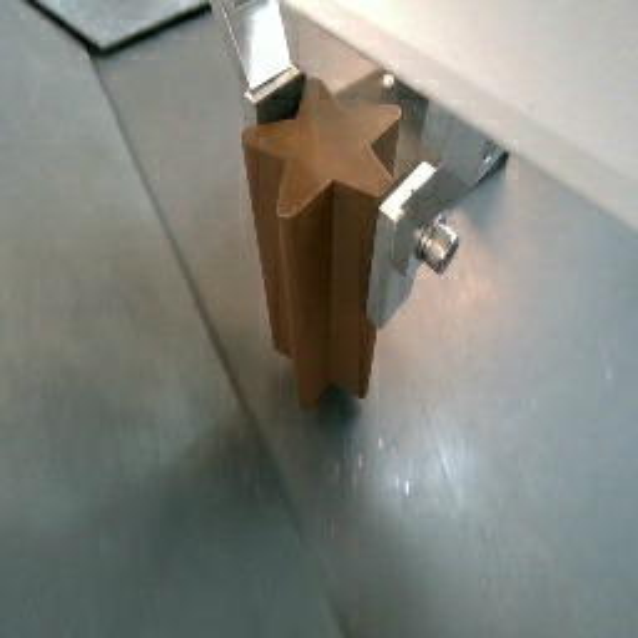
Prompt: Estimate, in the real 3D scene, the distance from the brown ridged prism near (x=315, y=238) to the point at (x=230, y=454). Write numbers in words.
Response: nine centimetres

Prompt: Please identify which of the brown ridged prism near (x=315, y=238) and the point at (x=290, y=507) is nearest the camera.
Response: the brown ridged prism near (x=315, y=238)

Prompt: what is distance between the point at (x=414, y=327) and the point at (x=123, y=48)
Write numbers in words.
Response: thirty-five centimetres

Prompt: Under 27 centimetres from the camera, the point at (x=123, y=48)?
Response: no

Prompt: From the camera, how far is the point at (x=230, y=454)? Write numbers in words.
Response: seventeen centimetres

